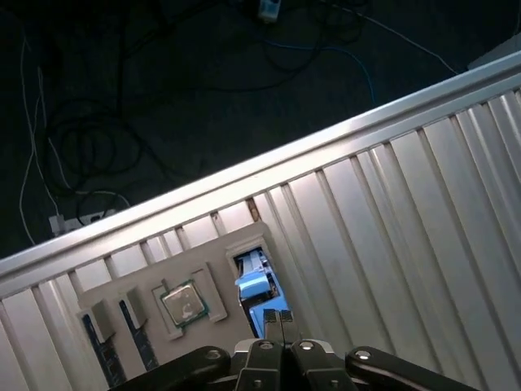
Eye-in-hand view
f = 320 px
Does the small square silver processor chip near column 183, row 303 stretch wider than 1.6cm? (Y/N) Y
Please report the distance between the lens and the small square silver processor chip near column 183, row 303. That's 315mm.
